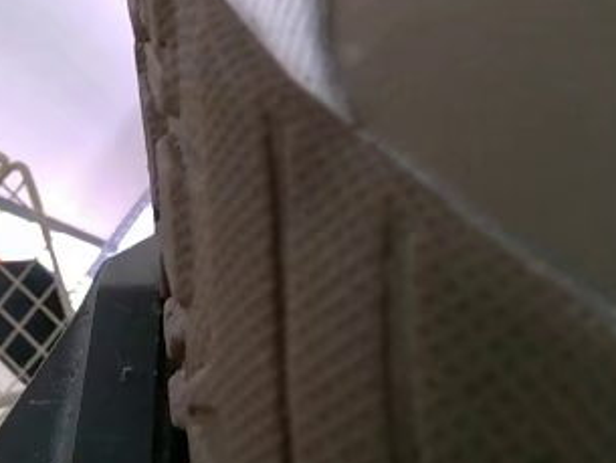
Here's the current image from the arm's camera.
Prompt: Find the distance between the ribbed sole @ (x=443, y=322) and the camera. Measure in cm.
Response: 5 centimeters

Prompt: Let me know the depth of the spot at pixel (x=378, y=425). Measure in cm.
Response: 5 centimeters

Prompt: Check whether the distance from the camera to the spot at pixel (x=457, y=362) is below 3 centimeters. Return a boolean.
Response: False

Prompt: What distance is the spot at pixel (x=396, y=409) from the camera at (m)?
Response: 0.05 meters

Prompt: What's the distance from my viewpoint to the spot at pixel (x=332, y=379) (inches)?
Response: 2 inches

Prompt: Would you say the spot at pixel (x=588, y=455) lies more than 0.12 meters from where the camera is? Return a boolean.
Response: False

